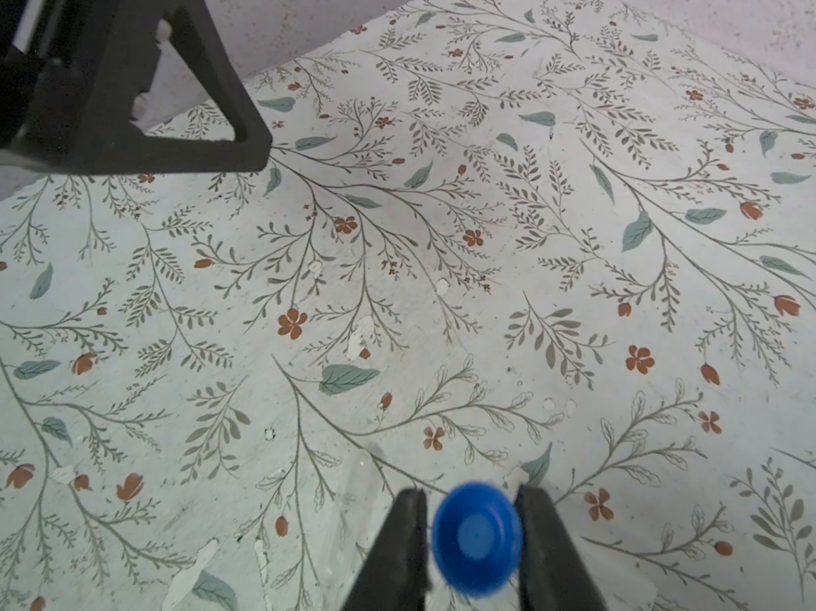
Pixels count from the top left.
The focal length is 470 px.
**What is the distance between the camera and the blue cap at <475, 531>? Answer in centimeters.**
Roughly 8.6 cm.

